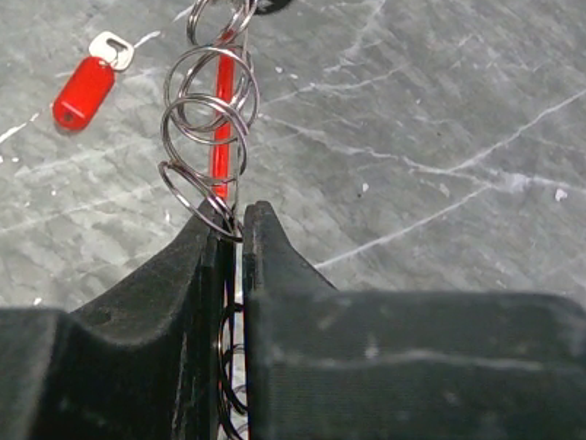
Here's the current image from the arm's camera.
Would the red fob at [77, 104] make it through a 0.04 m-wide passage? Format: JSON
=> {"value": true}
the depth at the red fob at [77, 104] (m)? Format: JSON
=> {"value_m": 0.33}
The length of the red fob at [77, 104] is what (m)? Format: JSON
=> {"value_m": 0.04}
